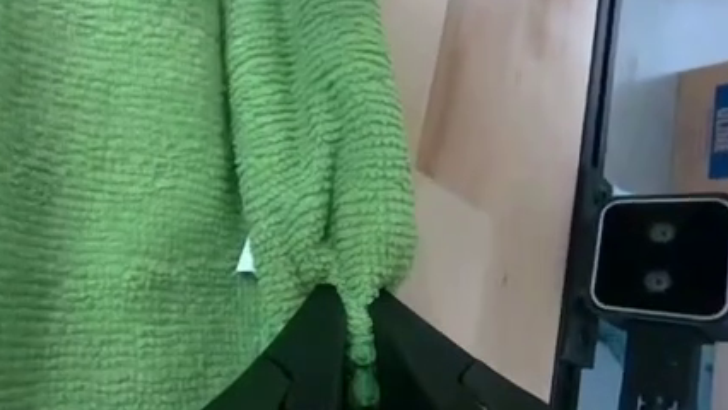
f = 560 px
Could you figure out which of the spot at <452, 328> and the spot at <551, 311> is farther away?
spot at <551, 311>

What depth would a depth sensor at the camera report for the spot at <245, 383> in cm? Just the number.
6.6

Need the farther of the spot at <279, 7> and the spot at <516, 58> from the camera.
spot at <516, 58>

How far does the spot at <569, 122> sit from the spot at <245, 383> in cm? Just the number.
20.3

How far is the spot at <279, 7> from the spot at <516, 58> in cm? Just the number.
12.0

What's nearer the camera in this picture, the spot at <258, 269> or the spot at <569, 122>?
spot at <258, 269>

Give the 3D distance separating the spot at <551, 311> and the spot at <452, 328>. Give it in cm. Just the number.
6.1

